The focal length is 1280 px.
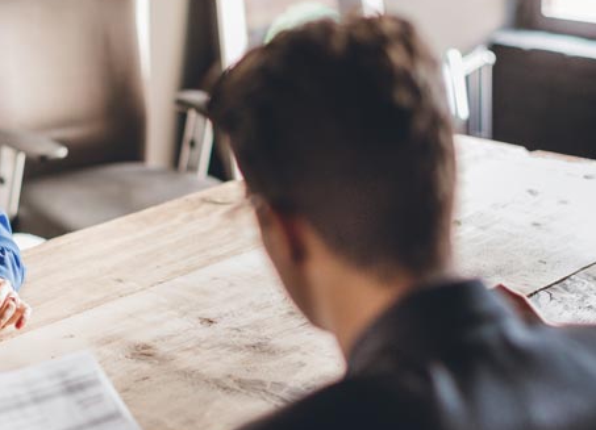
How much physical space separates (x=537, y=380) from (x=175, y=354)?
995 mm

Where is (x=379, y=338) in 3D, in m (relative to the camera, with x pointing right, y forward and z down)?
(0.06, 0.95, 0.09)

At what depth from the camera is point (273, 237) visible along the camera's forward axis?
1.05 metres

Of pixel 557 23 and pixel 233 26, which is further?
pixel 557 23

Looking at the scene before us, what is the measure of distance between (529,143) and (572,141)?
0.71 ft

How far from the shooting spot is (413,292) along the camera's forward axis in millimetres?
953

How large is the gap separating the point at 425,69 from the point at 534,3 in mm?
4250

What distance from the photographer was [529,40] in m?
4.97

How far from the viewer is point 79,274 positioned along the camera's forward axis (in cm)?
215

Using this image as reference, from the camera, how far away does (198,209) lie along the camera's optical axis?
8.19ft

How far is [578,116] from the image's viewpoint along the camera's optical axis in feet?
15.5

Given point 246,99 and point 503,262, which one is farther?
point 503,262

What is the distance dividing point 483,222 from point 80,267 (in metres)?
0.78

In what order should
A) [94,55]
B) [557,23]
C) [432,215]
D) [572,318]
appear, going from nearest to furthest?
[432,215]
[572,318]
[94,55]
[557,23]

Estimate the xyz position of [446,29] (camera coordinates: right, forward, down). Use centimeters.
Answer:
(56, 492, -70)

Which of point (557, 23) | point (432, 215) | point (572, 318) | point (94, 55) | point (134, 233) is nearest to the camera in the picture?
point (432, 215)

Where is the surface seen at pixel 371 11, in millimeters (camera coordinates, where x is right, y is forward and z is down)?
(61, 1068, -168)

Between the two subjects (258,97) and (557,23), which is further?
(557,23)

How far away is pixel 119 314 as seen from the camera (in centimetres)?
197

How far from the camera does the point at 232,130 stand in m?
1.05

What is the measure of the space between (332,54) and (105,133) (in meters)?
2.61

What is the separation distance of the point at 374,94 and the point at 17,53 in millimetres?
2494

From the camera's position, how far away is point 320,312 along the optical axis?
3.42ft
